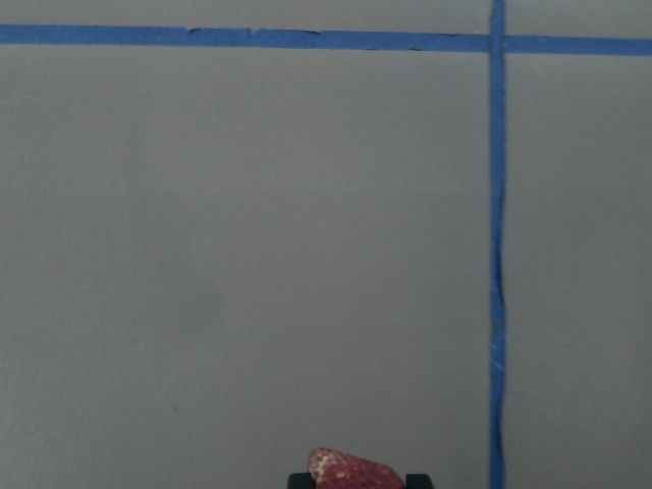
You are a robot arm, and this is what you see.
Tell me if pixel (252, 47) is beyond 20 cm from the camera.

Yes

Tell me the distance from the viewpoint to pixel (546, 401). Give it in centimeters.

~27.3 cm

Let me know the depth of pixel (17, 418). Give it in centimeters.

~24.4 cm

